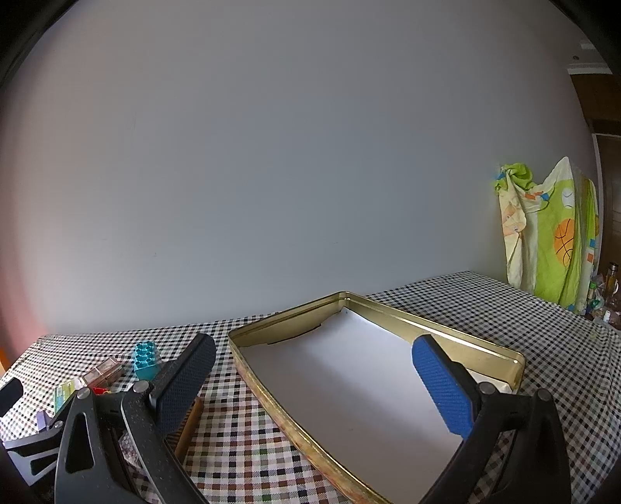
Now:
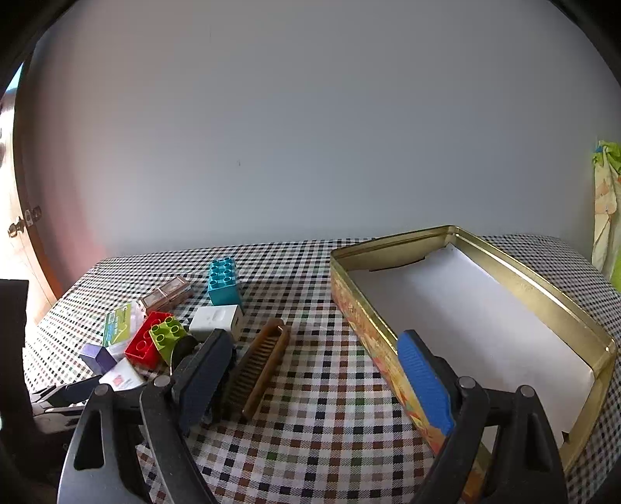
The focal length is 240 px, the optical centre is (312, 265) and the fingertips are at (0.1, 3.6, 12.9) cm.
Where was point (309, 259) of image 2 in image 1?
[219, 338]
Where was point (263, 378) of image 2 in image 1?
[183, 441]
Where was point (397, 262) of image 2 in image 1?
[294, 332]
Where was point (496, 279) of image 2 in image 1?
[391, 332]
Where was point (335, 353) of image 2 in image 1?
[241, 416]
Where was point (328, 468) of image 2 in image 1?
[245, 503]
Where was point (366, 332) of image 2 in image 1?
[260, 397]
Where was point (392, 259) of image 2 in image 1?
[288, 331]
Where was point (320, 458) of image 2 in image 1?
[237, 496]
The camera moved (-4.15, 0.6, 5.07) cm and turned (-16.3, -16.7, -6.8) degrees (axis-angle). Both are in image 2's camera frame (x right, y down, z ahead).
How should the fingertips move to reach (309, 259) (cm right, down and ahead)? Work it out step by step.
Match in image 1: (219, 338)
Lens distortion: too large to triangulate
Depth ≈ 34.9 cm
Right of the camera = (x - centre x) × depth / focal length = (309 - 312) × 34.9 / 240 = -0.4 cm
Down from the camera = (y - centre y) × depth / focal length = (259 - 265) × 34.9 / 240 = -0.9 cm
Offset = (right, down, depth) - fingertips = (-0.4, -0.9, 34.9) - (0.1, 3.6, 12.9) = (-0.5, -4.5, 22.0) cm
Between the fingers? no
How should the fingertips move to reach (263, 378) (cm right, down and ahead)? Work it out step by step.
Match in image 1: (183, 441)
Lens distortion: too large to triangulate
Depth ≈ 16.9 cm
Right of the camera ≈ -3.9 cm
Down from the camera ≈ 8.9 cm
Offset = (right, down, depth) - fingertips = (-3.9, 8.9, 16.9) - (0.1, 3.6, 12.9) = (-4.0, 5.3, 4.0) cm
Between the fingers? no
